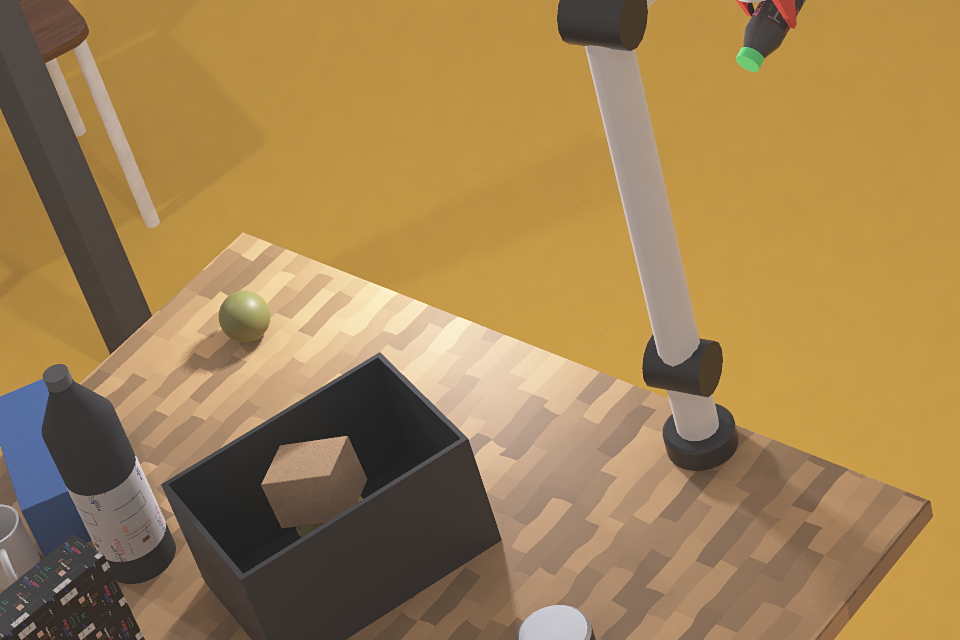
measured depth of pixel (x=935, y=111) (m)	4.61
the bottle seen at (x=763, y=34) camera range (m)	3.01
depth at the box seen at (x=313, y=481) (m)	2.93
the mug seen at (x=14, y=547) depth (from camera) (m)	3.12
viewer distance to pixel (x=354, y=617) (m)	2.95
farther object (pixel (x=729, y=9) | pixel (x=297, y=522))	pixel (x=729, y=9)
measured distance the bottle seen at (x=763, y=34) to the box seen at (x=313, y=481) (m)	0.73
